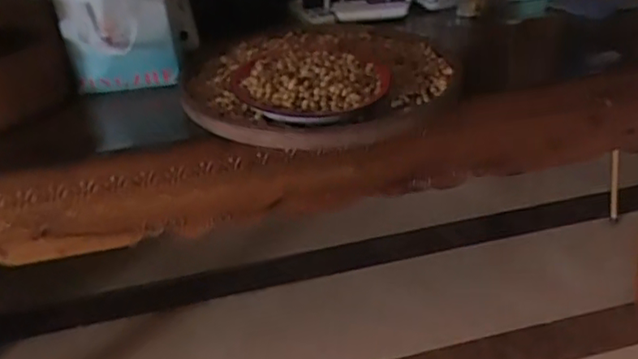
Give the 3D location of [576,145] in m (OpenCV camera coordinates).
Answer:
(0.598, -0.078, 1.411)

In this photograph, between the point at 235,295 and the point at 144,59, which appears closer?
the point at 144,59

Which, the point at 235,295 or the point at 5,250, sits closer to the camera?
the point at 5,250

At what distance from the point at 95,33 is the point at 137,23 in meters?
0.10

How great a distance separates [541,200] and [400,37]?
4.478ft

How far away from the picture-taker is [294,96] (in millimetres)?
1172

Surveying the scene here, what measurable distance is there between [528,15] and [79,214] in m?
1.57

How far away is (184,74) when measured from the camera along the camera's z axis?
1360mm

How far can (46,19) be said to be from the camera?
120.0cm

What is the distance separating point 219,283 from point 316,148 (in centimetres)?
125.2

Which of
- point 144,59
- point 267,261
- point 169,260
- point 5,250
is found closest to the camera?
point 5,250

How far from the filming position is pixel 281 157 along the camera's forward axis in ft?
3.91

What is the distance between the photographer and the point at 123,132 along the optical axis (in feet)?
4.49

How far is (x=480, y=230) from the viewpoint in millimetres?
2566

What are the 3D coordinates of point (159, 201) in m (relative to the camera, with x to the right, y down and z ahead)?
(-0.311, 0.044, 1.186)

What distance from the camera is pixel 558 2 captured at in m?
1.86

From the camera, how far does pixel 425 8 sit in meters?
1.92

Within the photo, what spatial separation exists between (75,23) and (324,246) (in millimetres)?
1325

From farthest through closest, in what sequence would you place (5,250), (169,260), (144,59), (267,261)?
(267,261) > (169,260) > (144,59) > (5,250)

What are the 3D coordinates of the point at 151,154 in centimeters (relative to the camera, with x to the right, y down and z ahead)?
(-32.3, -4.8, 117.3)

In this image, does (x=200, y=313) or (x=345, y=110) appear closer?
(x=345, y=110)

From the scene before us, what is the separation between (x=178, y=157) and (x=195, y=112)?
92 mm

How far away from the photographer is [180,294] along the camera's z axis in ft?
7.30
